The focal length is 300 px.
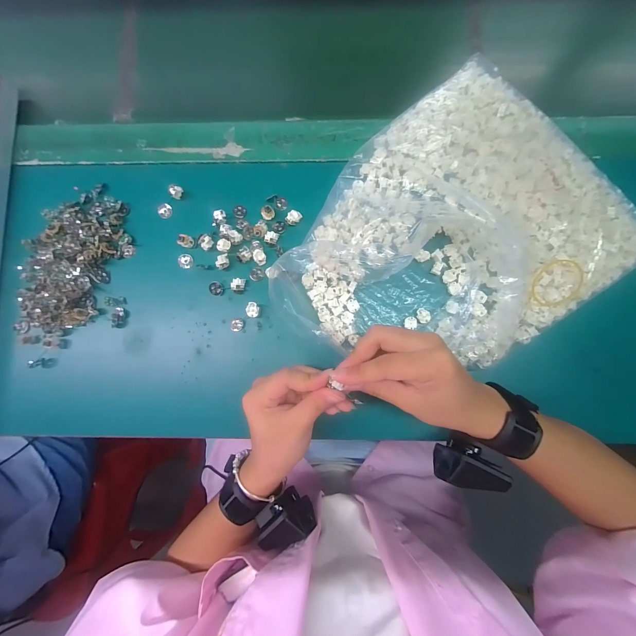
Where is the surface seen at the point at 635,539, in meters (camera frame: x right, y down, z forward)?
(0.252, 0.175, 0.238)

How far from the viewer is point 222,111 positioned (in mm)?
522

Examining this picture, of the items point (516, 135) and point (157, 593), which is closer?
point (157, 593)

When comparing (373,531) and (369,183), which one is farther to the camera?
(369,183)

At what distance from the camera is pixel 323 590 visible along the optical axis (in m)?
0.236

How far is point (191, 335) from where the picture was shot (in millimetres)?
326

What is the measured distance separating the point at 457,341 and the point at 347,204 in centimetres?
18.6

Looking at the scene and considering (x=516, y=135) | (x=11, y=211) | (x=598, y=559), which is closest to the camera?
(x=598, y=559)

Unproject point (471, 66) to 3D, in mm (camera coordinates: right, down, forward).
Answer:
(172, -283, 337)

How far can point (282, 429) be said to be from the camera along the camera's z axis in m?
0.257

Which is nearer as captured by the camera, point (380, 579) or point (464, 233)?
point (380, 579)

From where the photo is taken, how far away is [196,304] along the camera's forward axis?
1.088ft

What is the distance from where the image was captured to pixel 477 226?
1.044 feet

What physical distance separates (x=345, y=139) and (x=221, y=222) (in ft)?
0.557

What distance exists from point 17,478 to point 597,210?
833 millimetres

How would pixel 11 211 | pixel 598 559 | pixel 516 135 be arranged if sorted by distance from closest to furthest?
pixel 598 559, pixel 516 135, pixel 11 211

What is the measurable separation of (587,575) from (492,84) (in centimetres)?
46.7

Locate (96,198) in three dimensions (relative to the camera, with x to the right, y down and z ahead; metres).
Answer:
(-0.251, -0.135, 0.340)

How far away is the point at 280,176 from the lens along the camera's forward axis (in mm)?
341

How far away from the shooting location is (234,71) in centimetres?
51.8

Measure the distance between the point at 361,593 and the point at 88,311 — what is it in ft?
1.229

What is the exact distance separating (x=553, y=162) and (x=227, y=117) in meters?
0.499

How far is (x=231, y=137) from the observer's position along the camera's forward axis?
34.5 centimetres
